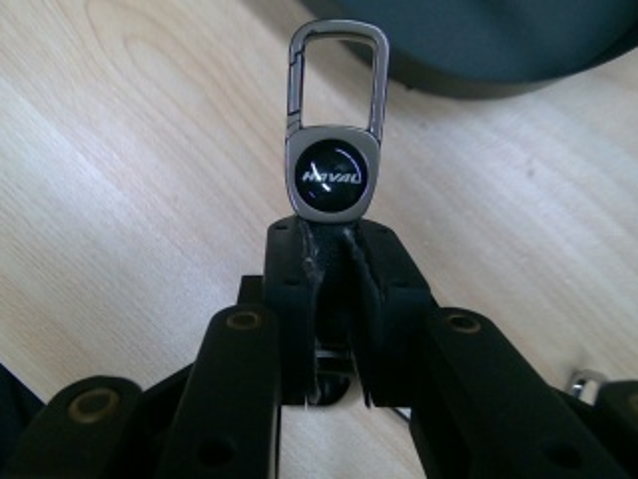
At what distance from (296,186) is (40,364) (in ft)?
0.525

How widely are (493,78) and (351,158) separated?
0.113 meters

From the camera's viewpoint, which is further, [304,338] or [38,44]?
[38,44]

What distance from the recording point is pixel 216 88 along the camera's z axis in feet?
0.555

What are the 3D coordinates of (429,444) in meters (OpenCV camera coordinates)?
(0.018, 0.033, 0.072)

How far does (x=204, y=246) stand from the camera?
17.6cm

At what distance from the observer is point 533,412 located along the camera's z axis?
55mm

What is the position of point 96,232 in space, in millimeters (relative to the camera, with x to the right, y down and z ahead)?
(-92, -3, 174)

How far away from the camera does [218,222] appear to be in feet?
0.575

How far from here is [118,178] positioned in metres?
0.172

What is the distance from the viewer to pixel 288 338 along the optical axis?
0.080 metres

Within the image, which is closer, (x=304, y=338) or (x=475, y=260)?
(x=304, y=338)

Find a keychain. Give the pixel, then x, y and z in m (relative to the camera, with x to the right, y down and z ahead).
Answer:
[329,174], at (0.002, -0.013, 0.088)

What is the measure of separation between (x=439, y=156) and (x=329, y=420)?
11.9 cm

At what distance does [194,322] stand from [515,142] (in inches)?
5.88

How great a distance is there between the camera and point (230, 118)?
6.72 inches

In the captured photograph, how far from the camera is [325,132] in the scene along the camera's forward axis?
3.35 inches
